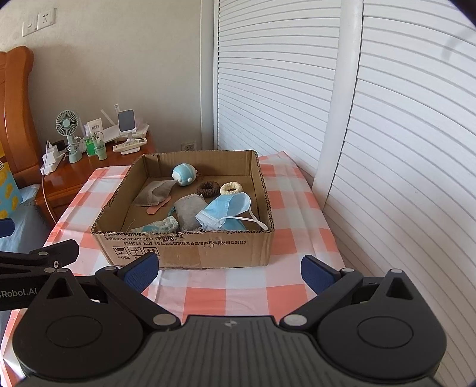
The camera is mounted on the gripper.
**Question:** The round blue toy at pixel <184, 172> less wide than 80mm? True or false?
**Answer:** True.

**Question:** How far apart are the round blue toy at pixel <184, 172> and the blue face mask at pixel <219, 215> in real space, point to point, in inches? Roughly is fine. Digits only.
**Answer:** 7

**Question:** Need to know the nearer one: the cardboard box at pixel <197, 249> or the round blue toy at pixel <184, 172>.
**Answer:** cardboard box

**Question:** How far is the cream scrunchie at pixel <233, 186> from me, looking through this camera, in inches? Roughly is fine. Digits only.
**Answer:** 18

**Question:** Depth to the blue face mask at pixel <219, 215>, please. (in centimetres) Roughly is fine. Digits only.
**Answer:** 30

